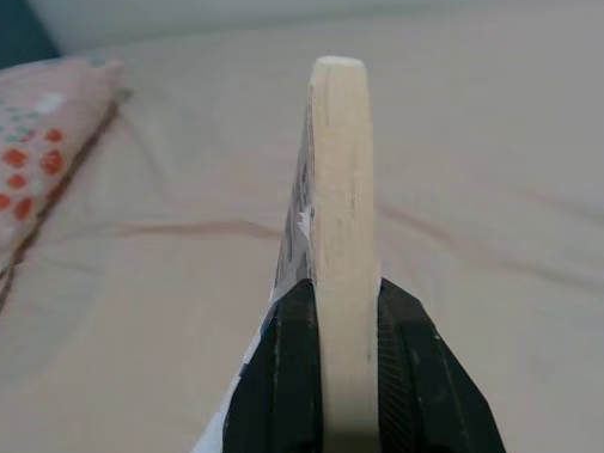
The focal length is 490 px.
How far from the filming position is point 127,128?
0.81m

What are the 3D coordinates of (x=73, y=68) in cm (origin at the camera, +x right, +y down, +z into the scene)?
(-36.9, -25.5, 78.7)

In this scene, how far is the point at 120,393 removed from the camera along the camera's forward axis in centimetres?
47.5

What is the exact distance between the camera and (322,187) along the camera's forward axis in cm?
10.0

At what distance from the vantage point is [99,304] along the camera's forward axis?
0.56 m

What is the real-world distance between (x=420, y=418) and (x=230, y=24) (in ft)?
3.34

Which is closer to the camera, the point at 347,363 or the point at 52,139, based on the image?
the point at 347,363

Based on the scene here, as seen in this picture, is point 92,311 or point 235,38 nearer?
point 92,311

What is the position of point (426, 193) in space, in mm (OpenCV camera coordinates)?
(139, -37, 547)

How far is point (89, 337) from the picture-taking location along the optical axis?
531 mm

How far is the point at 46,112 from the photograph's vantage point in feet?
2.34

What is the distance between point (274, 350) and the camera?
73mm

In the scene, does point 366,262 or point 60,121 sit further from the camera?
point 60,121

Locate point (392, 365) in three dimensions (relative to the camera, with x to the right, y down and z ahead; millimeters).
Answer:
(14, 21, 73)

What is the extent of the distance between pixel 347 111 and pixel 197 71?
0.82 meters

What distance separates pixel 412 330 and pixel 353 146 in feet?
0.15

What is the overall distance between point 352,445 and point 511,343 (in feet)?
1.23

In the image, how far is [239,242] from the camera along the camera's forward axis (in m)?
0.57

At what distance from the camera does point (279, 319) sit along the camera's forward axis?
0.258 ft

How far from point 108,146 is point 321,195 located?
77.1 cm

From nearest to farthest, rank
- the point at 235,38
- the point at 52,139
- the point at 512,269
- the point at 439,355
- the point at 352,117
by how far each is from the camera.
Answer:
1. the point at 439,355
2. the point at 352,117
3. the point at 512,269
4. the point at 52,139
5. the point at 235,38

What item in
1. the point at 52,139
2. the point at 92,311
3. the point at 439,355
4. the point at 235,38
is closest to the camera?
the point at 439,355

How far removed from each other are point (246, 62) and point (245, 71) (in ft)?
0.09
